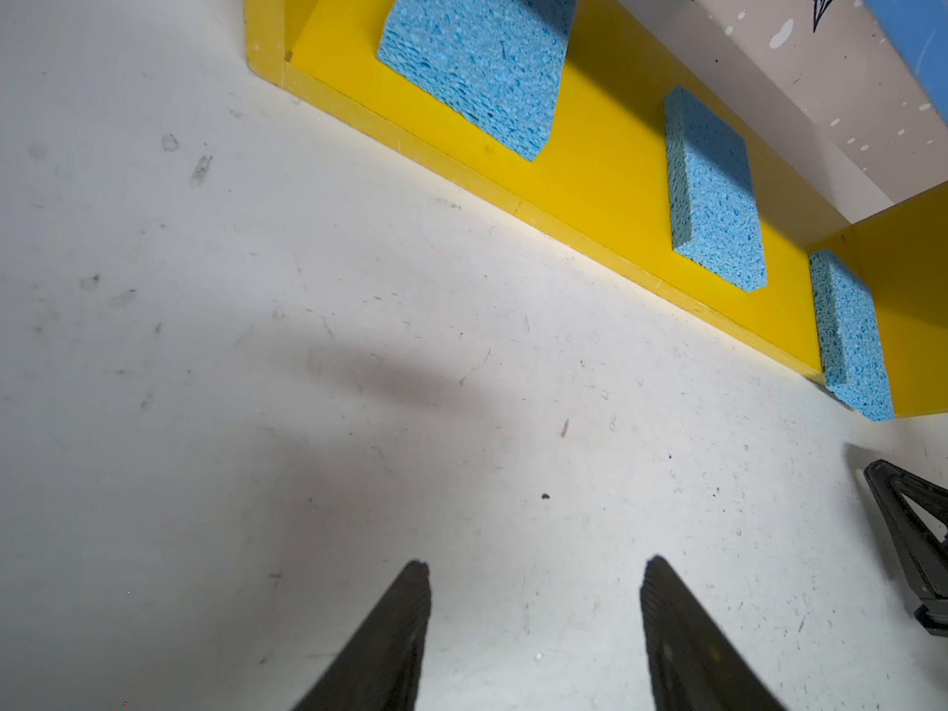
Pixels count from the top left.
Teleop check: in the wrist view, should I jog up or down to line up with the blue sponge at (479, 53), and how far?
Roughly 116 mm up.
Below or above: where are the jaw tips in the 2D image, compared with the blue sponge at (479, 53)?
The jaw tips appear below the blue sponge at (479, 53) in the 2D image.
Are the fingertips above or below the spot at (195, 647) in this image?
In the image, the fingertips are above the spot at (195, 647).
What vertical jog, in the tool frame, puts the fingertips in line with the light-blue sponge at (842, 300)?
It's 26 mm down in the gripper's frame.
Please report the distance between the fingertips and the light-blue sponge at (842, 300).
It measures 350 mm.
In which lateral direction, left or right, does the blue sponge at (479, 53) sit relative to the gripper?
Left for the blue sponge at (479, 53).
